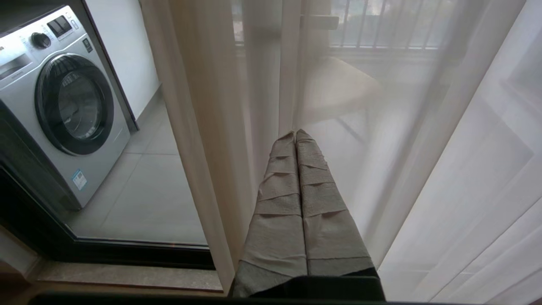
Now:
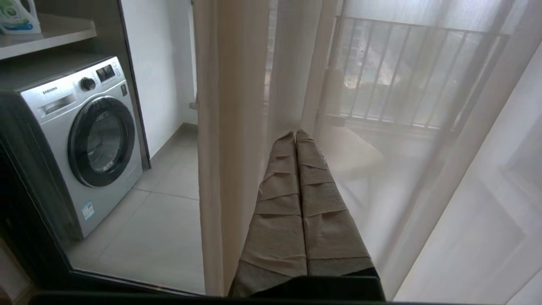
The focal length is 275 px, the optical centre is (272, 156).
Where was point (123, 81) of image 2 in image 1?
[84, 35]
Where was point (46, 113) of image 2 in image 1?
[1, 79]
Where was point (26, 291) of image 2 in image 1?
[35, 264]
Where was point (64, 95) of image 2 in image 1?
[15, 55]
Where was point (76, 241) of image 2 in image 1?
[76, 211]
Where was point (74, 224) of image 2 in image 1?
[69, 196]
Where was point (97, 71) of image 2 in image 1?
[49, 24]
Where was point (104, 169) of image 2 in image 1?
[87, 136]
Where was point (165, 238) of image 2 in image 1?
[165, 197]
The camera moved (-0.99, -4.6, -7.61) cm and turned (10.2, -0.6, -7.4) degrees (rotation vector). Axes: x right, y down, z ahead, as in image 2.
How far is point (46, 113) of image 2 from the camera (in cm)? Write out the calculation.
Match in image 1: (1, 79)
Lens distortion: small
Corrected for the turn = (1, 79) rotated by (-10.2, 0.6, 7.4) degrees = (26, 98)
Disparity in x = 26 − 46 = -20 px
Pixels from centre = 26 − 272 = -246 px
Depth = (focal length × move right − pixels from centre × move ahead) ÷ disparity = (275 × (-0.99) − (-246) × (-7.61)) ÷ (-20) = (-272.25 − 1872.06) ÷ (-20) = -2144.31 ÷ (-20) = 107.2 cm
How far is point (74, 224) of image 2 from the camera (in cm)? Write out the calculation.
Match in image 1: (69, 196)
Lens distortion: small
Corrected for the turn = (69, 196) rotated by (-10.2, 0.6, 7.4) degrees = (60, 220)
Disparity in x = 60 − 74 = -14 px
Pixels from centre = 60 − 272 = -212 px
Depth = (focal length × move right − pixels from centre × move ahead) ÷ disparity = (275 × (-0.99) − (-212) × (-7.61)) ÷ (-14) = (-272.25 − 1613.32) ÷ (-14) = -1885.57 ÷ (-14) = 134.7 cm
